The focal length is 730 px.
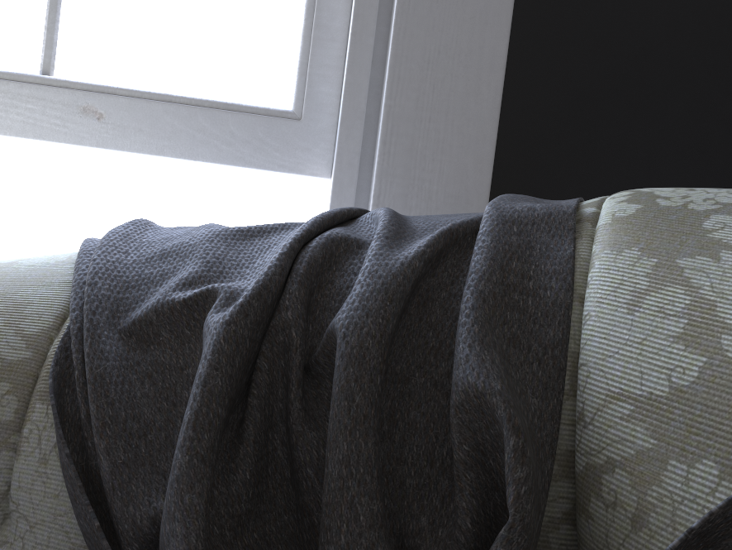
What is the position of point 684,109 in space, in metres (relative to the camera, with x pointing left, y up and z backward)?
(-0.55, 0.29, -1.30)

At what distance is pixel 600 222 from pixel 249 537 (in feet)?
1.06

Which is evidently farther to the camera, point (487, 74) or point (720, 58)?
point (720, 58)

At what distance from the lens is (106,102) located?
115 cm

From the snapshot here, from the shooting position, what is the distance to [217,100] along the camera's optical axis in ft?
3.84

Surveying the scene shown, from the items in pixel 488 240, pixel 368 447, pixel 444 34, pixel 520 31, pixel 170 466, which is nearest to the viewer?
pixel 368 447

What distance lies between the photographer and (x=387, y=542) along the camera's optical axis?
0.42 metres

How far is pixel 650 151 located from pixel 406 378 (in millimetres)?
971

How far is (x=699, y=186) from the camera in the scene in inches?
51.2

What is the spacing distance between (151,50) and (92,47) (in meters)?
0.09

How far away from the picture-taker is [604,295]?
0.46 meters

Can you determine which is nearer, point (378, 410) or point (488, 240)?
point (378, 410)

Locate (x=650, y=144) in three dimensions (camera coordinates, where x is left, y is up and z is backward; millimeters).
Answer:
(-494, 226, -1290)

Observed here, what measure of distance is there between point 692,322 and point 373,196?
2.39 ft

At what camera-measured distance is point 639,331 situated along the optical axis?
0.43 metres

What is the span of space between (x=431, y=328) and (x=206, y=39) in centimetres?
86

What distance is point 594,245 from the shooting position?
1.66ft

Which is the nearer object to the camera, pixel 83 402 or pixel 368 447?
pixel 368 447

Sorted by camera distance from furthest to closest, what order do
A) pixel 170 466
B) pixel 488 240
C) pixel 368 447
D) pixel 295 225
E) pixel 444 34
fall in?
pixel 444 34 > pixel 295 225 > pixel 488 240 > pixel 170 466 > pixel 368 447

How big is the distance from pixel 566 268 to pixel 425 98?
66 cm

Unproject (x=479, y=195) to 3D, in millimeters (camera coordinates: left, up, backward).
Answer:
(-173, 120, -1122)

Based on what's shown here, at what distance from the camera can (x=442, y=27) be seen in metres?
1.11

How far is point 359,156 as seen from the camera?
3.72 feet
